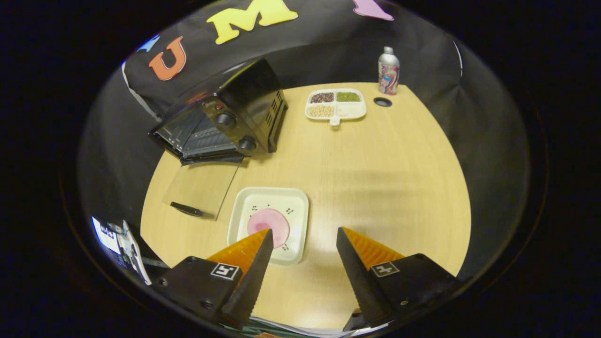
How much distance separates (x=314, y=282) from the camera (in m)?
0.19

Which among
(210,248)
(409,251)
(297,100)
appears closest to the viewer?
(409,251)

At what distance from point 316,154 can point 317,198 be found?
110 mm

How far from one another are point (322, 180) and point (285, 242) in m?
0.15

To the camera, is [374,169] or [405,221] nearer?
[405,221]

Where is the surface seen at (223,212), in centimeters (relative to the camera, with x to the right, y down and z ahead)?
(-17.6, 10.2, 29.8)

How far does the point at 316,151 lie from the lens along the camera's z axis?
0.33 m

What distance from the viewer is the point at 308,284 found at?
0.616ft

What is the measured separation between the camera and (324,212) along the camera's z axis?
0.827 ft

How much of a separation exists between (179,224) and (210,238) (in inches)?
6.71

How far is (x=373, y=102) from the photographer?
0.38 m

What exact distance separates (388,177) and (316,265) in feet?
0.72

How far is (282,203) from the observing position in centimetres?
27.4

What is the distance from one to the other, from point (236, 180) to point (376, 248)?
1.068ft

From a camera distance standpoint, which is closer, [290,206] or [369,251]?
[369,251]

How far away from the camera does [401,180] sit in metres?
0.24

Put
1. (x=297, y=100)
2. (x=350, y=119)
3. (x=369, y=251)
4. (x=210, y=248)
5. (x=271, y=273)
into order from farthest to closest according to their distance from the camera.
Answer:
(x=297, y=100) → (x=350, y=119) → (x=210, y=248) → (x=271, y=273) → (x=369, y=251)

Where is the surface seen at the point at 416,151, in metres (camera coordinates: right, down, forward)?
(0.255, -0.053, 0.263)

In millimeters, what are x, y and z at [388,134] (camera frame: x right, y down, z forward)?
(201, -99, 303)

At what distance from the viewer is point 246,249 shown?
9.9 centimetres

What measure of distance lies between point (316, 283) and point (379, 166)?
26.9cm

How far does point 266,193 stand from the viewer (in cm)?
28.9

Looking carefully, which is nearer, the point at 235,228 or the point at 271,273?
the point at 271,273
